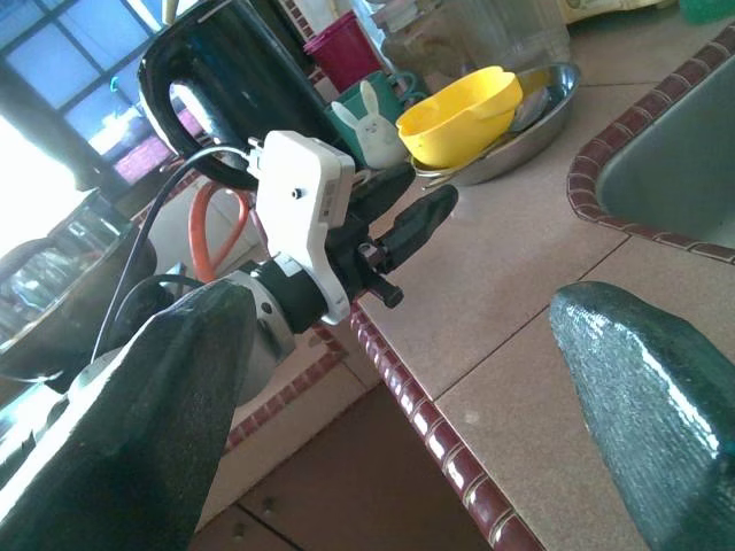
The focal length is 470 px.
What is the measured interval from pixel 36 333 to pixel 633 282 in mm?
671

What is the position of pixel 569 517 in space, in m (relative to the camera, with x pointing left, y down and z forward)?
(-0.072, 0.087, 0.160)

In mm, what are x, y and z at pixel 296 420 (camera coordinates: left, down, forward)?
(78, 175, 528)

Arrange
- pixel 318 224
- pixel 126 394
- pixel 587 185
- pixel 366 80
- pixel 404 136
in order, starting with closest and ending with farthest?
1. pixel 126 394
2. pixel 318 224
3. pixel 587 185
4. pixel 404 136
5. pixel 366 80

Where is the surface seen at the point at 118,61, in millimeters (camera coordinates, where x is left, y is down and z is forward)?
(576, -487, 1076)

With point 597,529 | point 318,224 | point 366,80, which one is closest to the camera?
point 597,529

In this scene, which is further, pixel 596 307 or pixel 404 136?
pixel 404 136

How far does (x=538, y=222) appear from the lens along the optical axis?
29.8cm

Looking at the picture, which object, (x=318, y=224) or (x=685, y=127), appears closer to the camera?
(x=318, y=224)

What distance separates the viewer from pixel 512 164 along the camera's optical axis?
35.7 cm

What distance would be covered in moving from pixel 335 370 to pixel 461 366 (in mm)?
296

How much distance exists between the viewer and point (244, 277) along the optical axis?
24.9 centimetres

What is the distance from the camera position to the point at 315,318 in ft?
0.854

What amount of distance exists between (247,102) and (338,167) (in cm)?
38.8

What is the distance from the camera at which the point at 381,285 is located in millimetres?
273

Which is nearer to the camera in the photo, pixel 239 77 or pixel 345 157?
pixel 345 157

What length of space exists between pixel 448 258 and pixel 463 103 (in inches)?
7.44

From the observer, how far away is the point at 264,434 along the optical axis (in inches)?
20.58

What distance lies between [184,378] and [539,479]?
0.158 m

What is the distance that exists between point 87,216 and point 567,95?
650 mm

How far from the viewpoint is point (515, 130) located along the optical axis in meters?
0.372

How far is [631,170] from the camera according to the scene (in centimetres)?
32.4

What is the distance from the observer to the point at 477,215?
0.349 meters
